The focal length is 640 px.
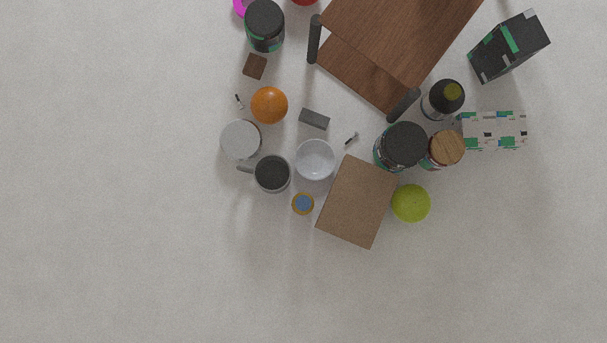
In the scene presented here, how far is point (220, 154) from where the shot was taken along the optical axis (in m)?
1.294

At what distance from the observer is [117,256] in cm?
127.2

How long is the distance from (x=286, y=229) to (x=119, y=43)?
51.1 centimetres

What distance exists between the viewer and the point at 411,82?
106.0 cm

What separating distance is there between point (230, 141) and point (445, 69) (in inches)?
18.34

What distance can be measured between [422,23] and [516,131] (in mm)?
315

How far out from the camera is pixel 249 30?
1208 mm

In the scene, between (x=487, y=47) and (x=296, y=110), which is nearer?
(x=487, y=47)

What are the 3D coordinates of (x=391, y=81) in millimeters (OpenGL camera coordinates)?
(180, 183, -1307)

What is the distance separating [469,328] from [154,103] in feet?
2.545

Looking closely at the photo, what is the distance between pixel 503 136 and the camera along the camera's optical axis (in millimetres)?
1231

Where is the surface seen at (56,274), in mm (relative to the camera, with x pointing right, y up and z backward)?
(-488, -204, -1266)

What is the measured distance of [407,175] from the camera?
4.261 feet

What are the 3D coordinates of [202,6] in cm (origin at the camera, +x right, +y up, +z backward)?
(-20.8, 34.1, -132.1)

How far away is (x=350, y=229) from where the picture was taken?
122.5 centimetres

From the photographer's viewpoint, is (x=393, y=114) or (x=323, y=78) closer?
(x=393, y=114)

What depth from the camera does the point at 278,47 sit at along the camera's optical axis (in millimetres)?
1306

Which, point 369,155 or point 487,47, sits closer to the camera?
point 487,47

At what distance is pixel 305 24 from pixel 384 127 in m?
0.267

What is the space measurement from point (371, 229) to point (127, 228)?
0.485 meters

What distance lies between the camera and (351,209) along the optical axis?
122.8cm
